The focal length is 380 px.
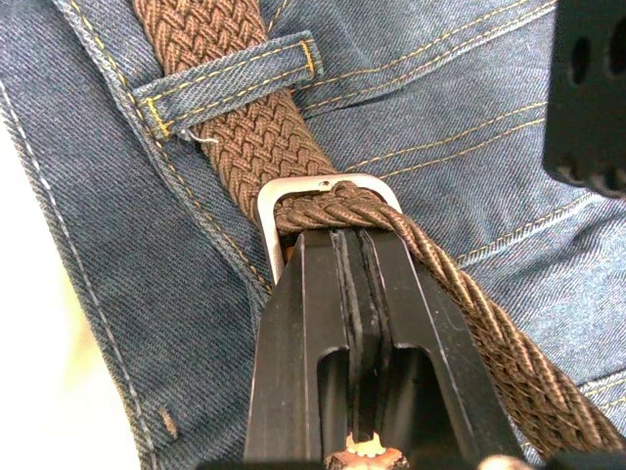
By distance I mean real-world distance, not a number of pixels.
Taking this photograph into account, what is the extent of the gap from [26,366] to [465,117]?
14.6 centimetres

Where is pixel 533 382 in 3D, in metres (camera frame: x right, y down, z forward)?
(0.041, 0.028, 0.071)

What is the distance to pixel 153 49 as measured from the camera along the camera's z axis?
102 millimetres

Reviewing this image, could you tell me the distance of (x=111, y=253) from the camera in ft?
0.31

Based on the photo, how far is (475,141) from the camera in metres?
0.13

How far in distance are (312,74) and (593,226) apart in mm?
110

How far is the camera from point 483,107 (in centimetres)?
13.2

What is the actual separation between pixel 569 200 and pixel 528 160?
20 millimetres

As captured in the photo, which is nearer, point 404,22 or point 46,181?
point 46,181

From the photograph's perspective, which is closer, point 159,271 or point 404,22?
point 159,271

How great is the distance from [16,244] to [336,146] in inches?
3.53

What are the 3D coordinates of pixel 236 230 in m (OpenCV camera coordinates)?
(-0.020, 0.000, 0.100)

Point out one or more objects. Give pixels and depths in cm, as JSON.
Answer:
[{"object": "shorts", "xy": [88, 245], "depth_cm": 9.5}, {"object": "belt", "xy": [235, 126], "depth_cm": 10.2}]

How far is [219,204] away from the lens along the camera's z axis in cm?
10.1

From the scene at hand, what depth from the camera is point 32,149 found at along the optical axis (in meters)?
0.10

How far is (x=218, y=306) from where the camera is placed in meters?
0.10

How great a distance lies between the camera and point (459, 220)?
11.8 cm

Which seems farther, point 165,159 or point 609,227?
point 609,227
